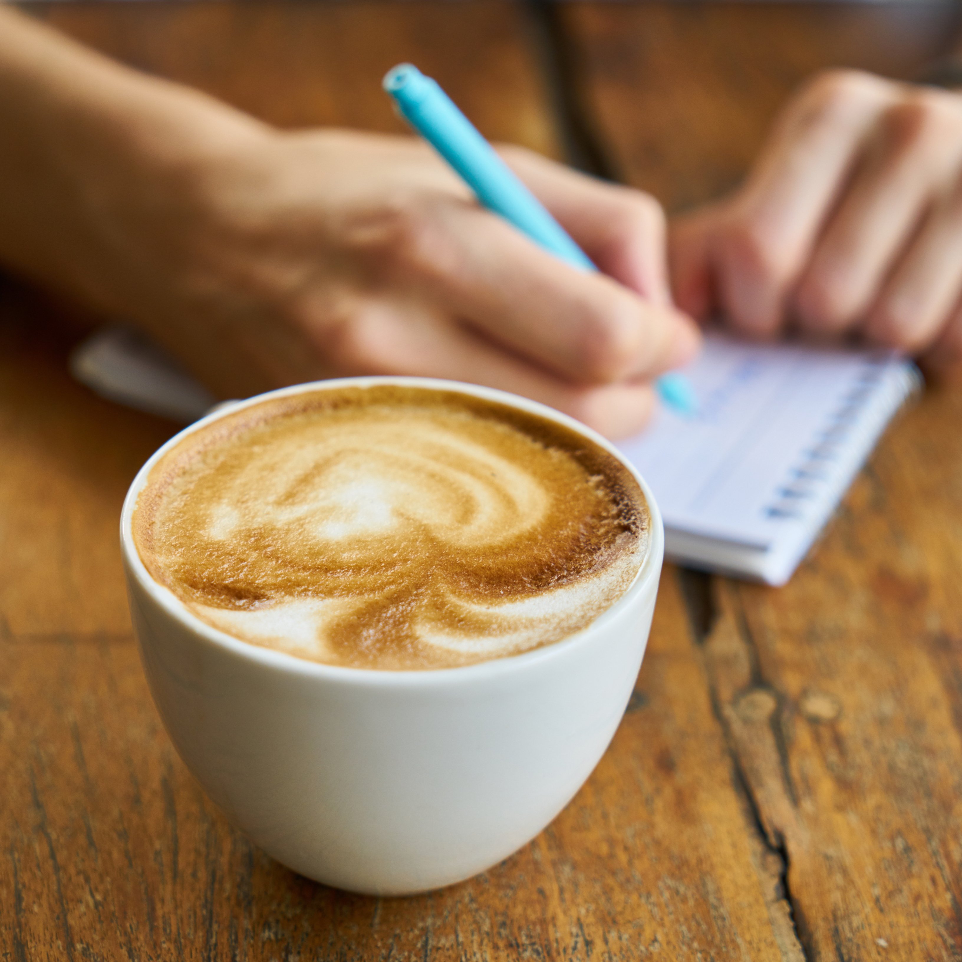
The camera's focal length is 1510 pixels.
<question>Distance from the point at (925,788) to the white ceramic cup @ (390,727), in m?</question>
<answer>0.120 m</answer>
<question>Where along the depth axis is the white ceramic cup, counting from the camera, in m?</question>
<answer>0.237 m</answer>
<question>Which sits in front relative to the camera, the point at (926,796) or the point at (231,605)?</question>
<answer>the point at (231,605)</answer>
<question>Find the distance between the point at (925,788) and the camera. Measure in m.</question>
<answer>0.297 m</answer>
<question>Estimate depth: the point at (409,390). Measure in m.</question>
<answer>0.298 m</answer>
